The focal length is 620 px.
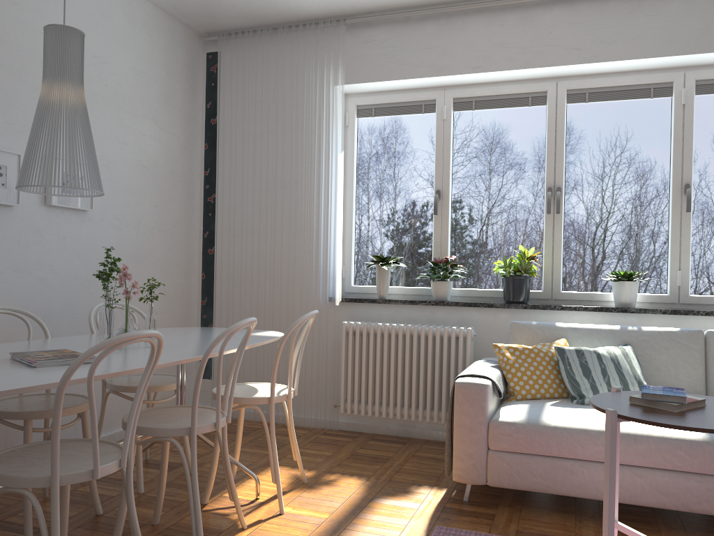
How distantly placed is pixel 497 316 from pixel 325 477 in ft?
5.02

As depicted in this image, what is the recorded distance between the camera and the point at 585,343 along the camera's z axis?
350 cm

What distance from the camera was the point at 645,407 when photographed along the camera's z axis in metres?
2.06

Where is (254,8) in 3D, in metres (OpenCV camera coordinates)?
(-0.70, -1.85, 4.23)

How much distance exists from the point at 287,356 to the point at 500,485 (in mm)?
1975

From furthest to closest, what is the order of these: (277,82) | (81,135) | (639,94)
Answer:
1. (277,82)
2. (639,94)
3. (81,135)

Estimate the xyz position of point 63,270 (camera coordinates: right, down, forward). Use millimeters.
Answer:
(-1674, -48, 3531)

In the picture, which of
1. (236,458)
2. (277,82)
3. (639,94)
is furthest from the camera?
(277,82)

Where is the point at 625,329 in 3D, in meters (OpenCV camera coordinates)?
(1.51, 0.29, 3.48)

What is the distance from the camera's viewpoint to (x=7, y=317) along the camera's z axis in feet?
10.5

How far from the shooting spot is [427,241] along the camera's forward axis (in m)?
4.45

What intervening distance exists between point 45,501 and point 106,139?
2119 mm

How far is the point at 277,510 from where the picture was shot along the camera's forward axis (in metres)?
2.86

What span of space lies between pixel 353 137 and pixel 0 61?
2310 mm

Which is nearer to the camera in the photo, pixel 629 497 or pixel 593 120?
pixel 629 497

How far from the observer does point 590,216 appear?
4086 millimetres

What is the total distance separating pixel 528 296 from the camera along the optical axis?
402 cm

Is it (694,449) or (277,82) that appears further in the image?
(277,82)

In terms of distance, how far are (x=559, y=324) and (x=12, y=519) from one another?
2940 mm

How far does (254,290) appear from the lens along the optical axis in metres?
4.54

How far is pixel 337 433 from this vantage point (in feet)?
14.1

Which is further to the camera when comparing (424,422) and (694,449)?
(424,422)

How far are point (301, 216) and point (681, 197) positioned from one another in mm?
2500
